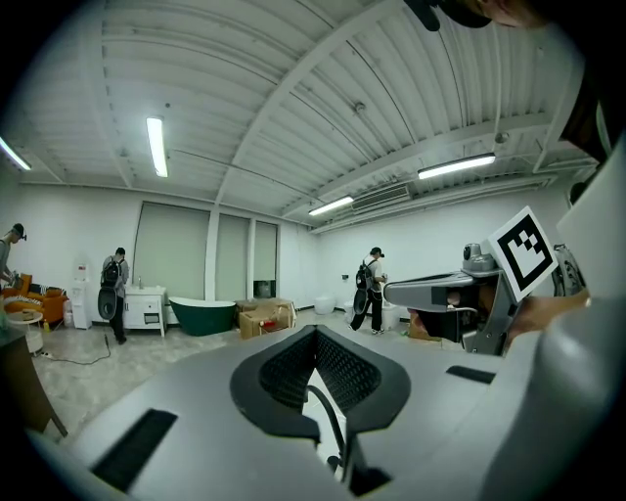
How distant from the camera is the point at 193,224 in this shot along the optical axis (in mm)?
2845

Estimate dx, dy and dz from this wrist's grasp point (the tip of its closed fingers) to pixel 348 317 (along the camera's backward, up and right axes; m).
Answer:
(-3.225, -1.489, 0.861)

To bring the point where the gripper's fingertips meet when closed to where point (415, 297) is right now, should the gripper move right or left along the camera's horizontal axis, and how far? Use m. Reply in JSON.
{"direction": "right", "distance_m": 0.102}

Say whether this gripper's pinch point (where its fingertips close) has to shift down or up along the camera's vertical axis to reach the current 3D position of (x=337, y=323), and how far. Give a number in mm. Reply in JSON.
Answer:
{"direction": "down", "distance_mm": 1623}

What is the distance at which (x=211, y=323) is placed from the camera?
2311 millimetres

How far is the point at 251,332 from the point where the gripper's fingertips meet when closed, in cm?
243.1

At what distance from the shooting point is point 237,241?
351.9 cm

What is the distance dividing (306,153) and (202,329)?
11.375ft

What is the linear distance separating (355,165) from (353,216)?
1628 millimetres

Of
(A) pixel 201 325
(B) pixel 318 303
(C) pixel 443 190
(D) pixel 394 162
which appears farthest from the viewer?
(B) pixel 318 303

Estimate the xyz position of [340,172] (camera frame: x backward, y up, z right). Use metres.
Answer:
(-2.487, 1.458, 0.520)

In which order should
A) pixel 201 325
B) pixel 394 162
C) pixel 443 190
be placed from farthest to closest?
pixel 443 190, pixel 201 325, pixel 394 162

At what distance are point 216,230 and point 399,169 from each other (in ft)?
13.133

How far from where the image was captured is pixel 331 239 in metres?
4.799

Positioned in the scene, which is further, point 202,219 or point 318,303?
point 318,303

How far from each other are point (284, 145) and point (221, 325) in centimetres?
330.5

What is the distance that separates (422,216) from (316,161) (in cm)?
268.1

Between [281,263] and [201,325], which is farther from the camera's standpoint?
[281,263]

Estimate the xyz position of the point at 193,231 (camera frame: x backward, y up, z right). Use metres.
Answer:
(-2.839, 0.489, -2.697)

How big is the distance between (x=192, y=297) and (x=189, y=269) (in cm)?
63.2

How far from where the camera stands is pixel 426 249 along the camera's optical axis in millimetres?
2863

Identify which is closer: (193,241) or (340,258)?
(193,241)

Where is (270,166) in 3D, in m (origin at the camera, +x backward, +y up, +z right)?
(-2.285, 1.470, -0.711)

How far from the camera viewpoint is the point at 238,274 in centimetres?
346.4

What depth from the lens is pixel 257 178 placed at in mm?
2572

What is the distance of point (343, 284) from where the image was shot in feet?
14.233

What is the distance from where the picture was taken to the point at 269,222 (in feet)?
13.444
